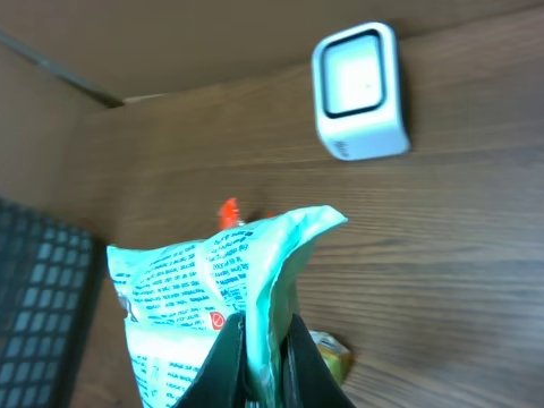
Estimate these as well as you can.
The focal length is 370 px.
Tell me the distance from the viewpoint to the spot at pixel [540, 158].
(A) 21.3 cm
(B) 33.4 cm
B
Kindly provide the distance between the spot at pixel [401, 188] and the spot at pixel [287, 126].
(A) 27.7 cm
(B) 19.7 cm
B
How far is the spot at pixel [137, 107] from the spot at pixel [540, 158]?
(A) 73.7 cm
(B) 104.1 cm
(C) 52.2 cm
A
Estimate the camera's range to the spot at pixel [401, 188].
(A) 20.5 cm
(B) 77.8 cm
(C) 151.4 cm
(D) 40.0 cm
D
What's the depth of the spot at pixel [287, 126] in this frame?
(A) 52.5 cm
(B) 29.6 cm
A
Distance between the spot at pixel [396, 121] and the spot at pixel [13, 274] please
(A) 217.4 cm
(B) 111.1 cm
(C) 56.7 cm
C
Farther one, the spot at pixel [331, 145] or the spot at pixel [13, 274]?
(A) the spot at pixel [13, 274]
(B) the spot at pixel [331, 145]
A
